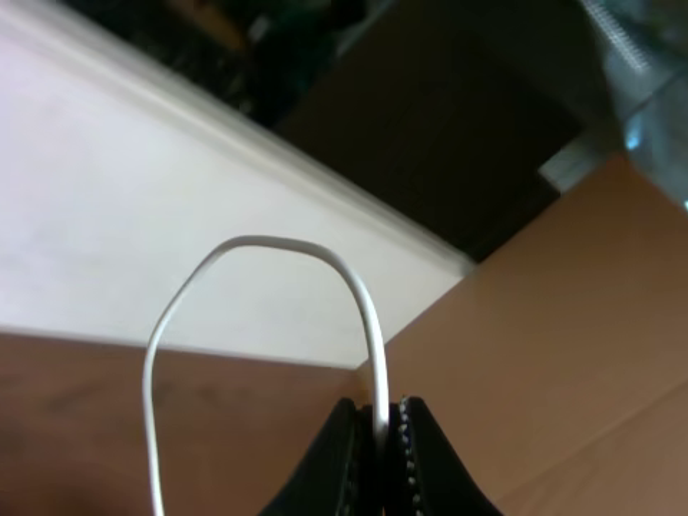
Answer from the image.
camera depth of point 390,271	35 inches.
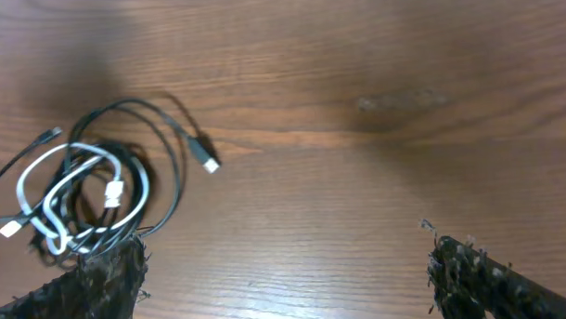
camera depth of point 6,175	15 inches.
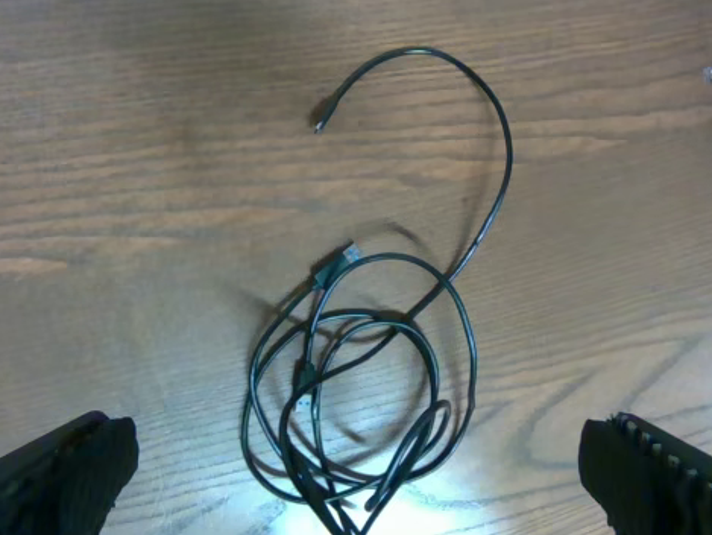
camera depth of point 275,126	14 inches.
